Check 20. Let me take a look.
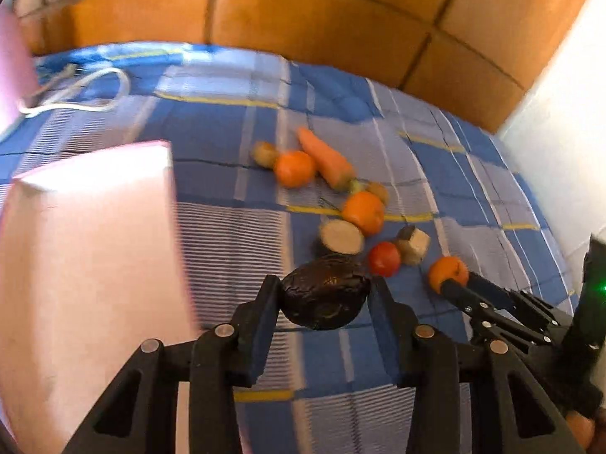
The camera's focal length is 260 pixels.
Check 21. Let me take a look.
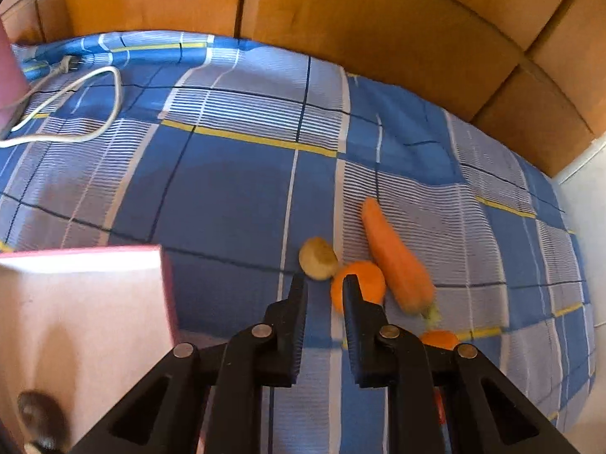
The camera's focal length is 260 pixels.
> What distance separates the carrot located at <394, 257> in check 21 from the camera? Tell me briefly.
17.7 centimeters or so.
